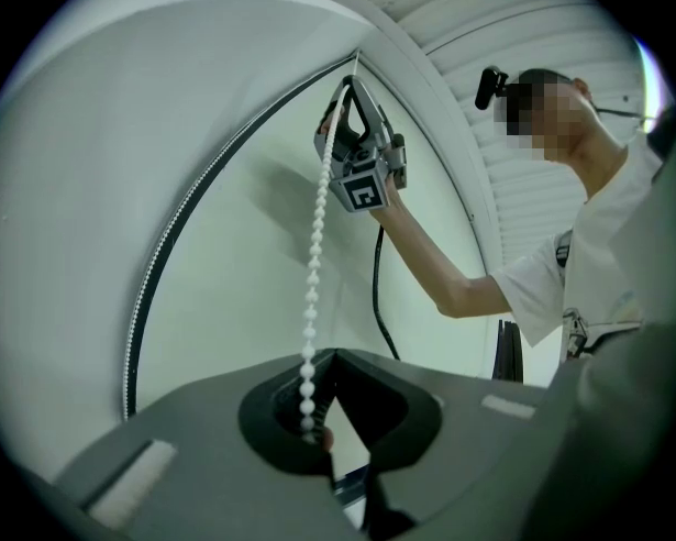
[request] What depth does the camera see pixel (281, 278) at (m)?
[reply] 0.231 meters
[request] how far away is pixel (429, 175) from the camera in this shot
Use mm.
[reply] 720 millimeters
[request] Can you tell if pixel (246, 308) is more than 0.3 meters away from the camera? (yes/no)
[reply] No
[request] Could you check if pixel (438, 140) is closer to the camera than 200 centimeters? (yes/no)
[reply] Yes
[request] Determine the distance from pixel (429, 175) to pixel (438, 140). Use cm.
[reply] 39.2 centimeters
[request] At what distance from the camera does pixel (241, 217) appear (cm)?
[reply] 20.3 centimeters
